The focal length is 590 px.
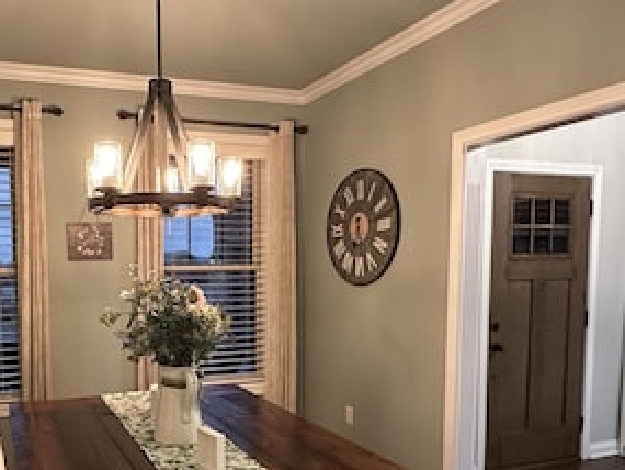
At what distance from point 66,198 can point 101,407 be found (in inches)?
66.8

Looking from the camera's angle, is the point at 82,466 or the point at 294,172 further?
the point at 294,172

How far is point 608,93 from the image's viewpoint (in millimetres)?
2698

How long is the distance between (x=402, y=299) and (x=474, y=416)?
78 cm

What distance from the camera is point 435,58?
3561mm

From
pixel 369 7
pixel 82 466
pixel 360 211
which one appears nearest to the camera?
pixel 82 466

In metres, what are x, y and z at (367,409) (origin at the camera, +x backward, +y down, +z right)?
(-3.99, 1.18, 0.34)

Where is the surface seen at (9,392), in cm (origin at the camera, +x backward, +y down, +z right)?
(-349, 103, -199)

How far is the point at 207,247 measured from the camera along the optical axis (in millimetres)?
4321

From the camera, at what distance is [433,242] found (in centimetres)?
353

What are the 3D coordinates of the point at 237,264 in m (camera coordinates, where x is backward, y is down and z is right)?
(-4.45, 0.23, -0.58)

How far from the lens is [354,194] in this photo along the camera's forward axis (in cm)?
418

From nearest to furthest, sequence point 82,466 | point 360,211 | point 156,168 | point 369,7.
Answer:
point 82,466, point 156,168, point 369,7, point 360,211

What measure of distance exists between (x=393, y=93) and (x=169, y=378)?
8.02 feet

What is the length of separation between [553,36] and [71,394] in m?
3.28

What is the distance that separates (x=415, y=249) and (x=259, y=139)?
58.6 inches

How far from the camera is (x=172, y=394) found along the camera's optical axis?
2067 mm

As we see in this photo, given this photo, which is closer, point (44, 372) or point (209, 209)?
point (209, 209)

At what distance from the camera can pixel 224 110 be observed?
440 centimetres

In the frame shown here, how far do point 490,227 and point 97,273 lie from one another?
8.64 ft

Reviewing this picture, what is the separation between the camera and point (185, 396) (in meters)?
2.06

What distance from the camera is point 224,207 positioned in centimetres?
225

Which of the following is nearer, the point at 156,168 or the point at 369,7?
the point at 156,168
